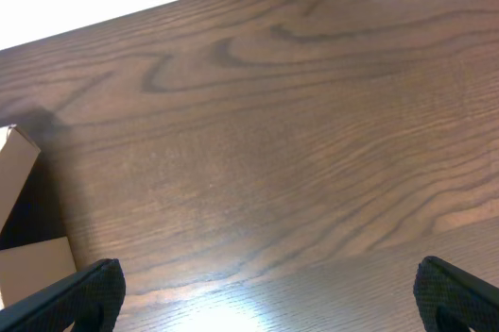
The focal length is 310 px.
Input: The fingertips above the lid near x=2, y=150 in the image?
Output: No.
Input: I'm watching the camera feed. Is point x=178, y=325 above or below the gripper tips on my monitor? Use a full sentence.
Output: In the frame, point x=178, y=325 is below the gripper tips.
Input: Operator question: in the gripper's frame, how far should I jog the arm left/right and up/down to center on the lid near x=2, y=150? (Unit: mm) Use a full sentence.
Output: It's 271 mm left and 40 mm down in the gripper's frame.
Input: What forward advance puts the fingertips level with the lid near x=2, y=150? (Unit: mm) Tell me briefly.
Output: 214 mm in the pointing direction.
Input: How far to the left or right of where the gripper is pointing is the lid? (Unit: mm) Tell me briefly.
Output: It's 271 mm left.
